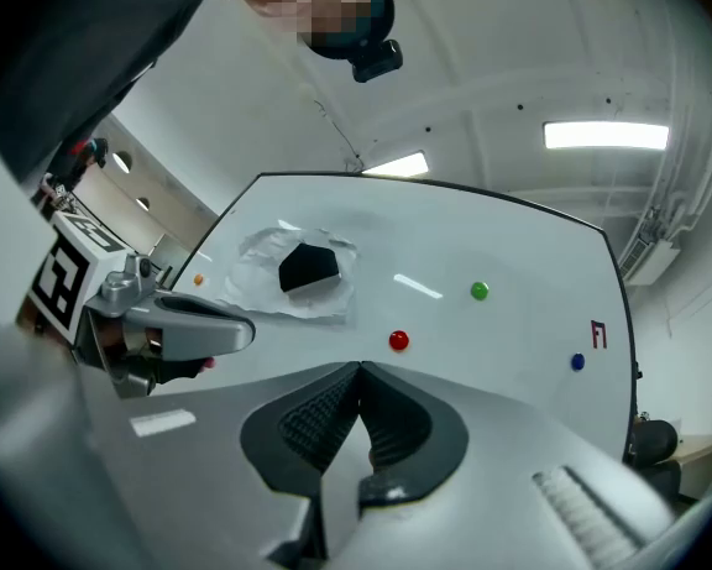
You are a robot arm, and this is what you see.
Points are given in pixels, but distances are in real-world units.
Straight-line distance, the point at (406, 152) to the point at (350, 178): 227 centimeters.
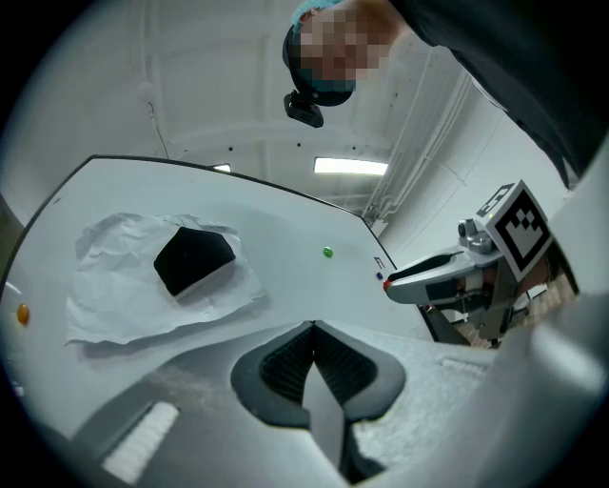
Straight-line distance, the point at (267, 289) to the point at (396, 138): 365 centimeters.
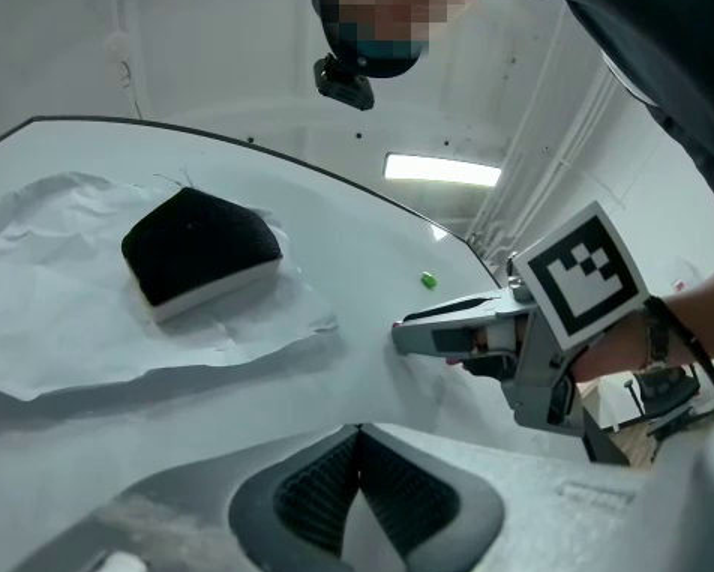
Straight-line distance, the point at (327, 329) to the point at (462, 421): 17 centimeters.
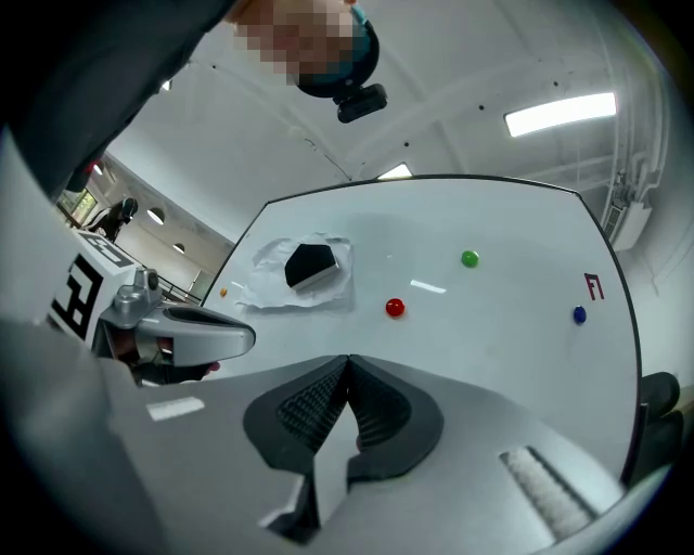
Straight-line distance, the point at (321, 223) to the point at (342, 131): 239 centimeters.
